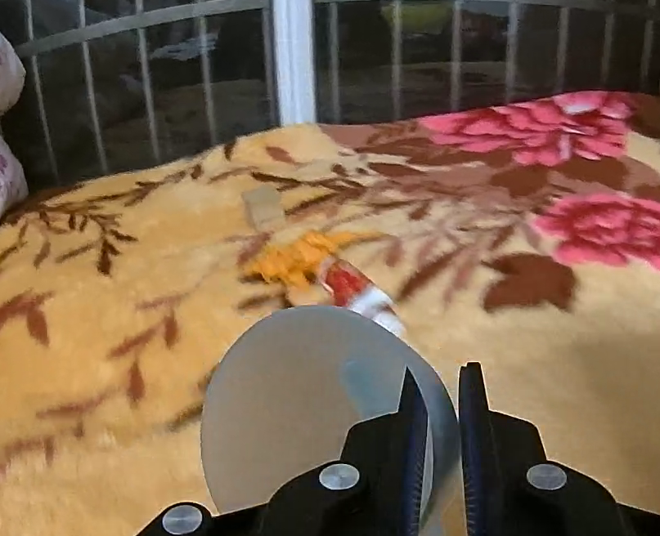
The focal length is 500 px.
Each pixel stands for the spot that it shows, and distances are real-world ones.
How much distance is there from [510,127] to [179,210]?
0.498 m

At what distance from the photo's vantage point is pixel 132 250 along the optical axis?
1.651 feet

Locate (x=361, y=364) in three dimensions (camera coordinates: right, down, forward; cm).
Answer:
(0.6, 2.0, 10.4)

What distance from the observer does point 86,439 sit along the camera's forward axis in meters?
0.286

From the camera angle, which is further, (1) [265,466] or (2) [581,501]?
(1) [265,466]

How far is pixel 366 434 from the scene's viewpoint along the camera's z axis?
9.4 centimetres

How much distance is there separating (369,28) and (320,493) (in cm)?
83.1

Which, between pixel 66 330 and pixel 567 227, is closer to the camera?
pixel 66 330

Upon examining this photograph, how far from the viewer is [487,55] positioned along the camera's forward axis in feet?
2.687

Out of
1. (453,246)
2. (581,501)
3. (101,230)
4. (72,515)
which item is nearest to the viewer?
(581,501)

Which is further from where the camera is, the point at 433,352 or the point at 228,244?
the point at 228,244

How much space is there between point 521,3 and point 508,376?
746 mm

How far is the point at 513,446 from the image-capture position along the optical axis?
85 mm

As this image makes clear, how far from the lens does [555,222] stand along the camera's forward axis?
49.0 cm

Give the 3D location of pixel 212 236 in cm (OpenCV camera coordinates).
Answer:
(-12.5, -3.2, 52.0)

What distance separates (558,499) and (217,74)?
2.765ft

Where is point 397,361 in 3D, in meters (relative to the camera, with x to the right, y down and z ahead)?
(0.014, 0.020, 0.105)

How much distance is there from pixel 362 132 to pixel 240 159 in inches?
7.48

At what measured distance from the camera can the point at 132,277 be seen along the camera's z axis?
17.89 inches

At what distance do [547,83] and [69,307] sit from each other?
2.875 feet

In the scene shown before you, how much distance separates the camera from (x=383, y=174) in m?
0.614

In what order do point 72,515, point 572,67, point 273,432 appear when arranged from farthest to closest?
point 572,67 → point 72,515 → point 273,432

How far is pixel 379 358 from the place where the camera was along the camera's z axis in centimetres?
10.4
